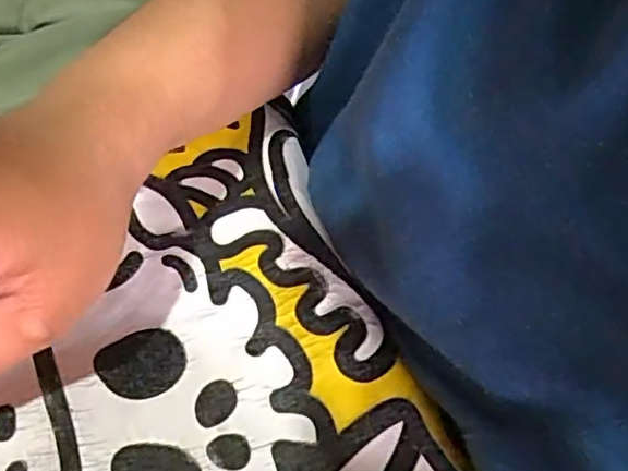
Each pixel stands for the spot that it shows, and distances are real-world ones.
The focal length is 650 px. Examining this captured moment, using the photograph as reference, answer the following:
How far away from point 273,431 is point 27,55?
0.203 metres

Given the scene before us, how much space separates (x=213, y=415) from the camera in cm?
22.2

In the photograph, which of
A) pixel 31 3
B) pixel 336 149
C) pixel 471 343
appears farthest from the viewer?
pixel 31 3

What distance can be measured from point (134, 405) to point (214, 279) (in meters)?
0.054

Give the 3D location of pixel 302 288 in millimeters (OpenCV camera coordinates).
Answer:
(-5, 18, 244)

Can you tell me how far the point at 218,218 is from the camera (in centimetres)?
26.2

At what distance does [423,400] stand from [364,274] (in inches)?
1.71

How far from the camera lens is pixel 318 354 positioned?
0.765ft

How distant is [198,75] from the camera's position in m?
0.221

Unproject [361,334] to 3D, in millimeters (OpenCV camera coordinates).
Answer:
(14, 32, 238)

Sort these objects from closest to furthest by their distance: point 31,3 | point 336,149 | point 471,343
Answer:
point 471,343 → point 336,149 → point 31,3

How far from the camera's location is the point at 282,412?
22.6 centimetres

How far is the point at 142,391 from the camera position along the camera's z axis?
22.1 cm

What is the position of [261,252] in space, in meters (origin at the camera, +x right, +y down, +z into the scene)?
(-0.021, 0.006, 0.253)

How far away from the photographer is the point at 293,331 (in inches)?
9.38

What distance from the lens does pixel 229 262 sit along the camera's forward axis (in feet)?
0.830

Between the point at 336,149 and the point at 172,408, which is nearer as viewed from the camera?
the point at 172,408

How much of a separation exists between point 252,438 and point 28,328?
3.29 inches

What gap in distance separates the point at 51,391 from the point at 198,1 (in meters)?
0.146

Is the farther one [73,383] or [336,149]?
[336,149]

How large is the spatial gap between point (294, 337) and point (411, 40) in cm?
10.7

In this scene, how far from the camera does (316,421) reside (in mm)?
225
